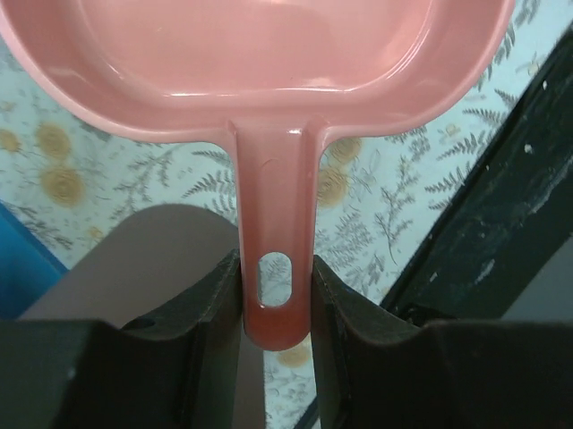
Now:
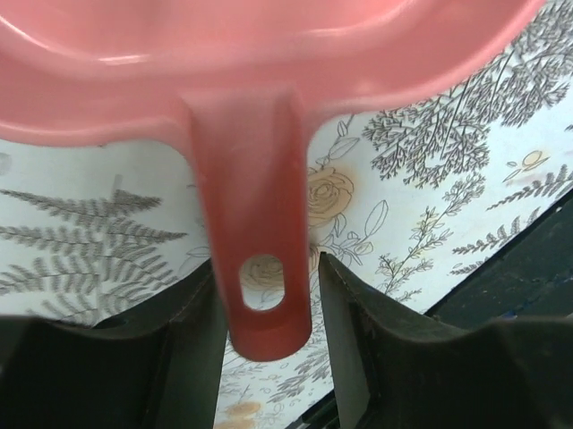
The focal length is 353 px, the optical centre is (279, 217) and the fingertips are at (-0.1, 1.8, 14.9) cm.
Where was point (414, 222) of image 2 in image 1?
[396, 165]
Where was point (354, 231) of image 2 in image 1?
[364, 167]
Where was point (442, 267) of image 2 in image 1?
[422, 202]
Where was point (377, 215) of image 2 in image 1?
[375, 158]
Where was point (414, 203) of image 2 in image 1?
[393, 152]
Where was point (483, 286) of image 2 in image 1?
[460, 229]
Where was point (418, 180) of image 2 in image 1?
[392, 138]
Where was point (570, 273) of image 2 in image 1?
[519, 221]
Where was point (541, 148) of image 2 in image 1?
[453, 122]
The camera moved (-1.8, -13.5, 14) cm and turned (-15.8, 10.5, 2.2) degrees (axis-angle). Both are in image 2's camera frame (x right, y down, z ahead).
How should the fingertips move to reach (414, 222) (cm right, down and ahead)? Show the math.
Same point in image 1: (396, 165)
Lens distortion: small
Corrected for the turn = (396, 165) rotated by (15.8, -10.5, -2.2) degrees = (330, 60)
Disparity in y = 60 − 222 = -162 px
Pixels from centre = 60 − 217 = -157 px
Depth = (focal length × move down − pixels from centre × move ahead) ÷ disparity = (353 × (-13.5) − (-157) × 14) ÷ (-162) = (-4765.5 − (-2198)) ÷ (-162) = -2567.5 ÷ (-162) = 15.8 cm
Right of the camera = (x − centre x) × depth ÷ focal length = (414 − 279) × 15.8 ÷ 353 = 6.0 cm
Down from the camera = (y − centre y) × depth ÷ focal length = (222 − 217) × 15.8 ÷ 353 = 0.2 cm
Offset = (right, down, depth) − fingertips = (6.0, 0.2, 15.8) − (-0.1, 1.8, 14.9) = (6.1, -1.6, 0.9) cm
Between the fingers? no
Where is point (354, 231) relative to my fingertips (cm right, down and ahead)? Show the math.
Same point in image 1: (364, 167)
Lens distortion: small
Corrected for the turn = (364, 167) rotated by (15.8, -10.5, -2.2) degrees = (297, 61)
Disparity in y = 61 − 231 = -170 px
Pixels from centre = 61 − 217 = -156 px
Depth = (focal length × move down − pixels from centre × move ahead) ÷ disparity = (353 × (-13.5) − (-156) × 14) ÷ (-170) = (-4765.5 − (-2184)) ÷ (-170) = -2581.5 ÷ (-170) = 15.2 cm
Right of the camera = (x − centre x) × depth ÷ focal length = (354 − 279) × 15.2 ÷ 353 = 3.2 cm
Down from the camera = (y − centre y) × depth ÷ focal length = (231 − 217) × 15.2 ÷ 353 = 0.6 cm
Offset = (right, down, depth) − fingertips = (3.2, 0.6, 15.2) − (-0.1, 1.8, 14.9) = (3.3, -1.2, 0.3) cm
Between the fingers? maybe
